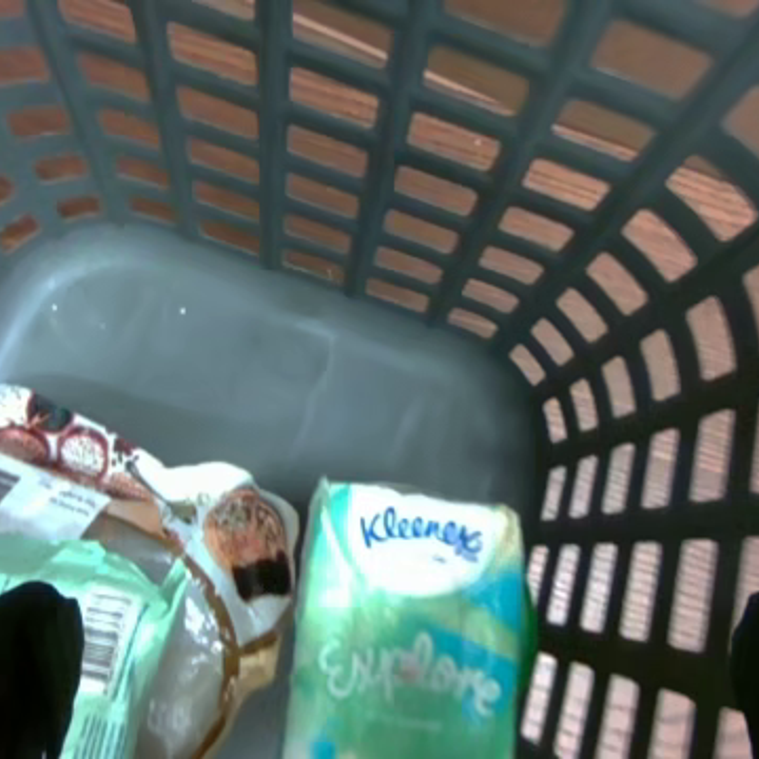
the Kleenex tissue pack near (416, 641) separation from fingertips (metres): 0.064
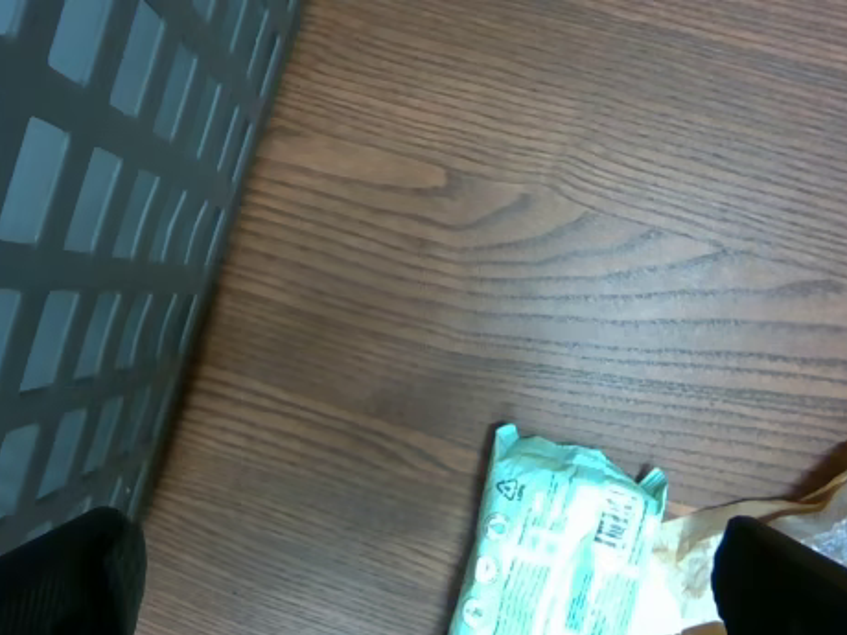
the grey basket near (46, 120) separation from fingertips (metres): 0.110
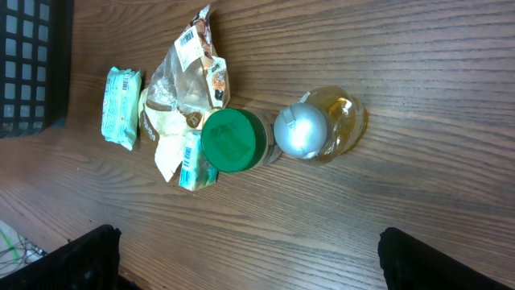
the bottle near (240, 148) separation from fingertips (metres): 0.166
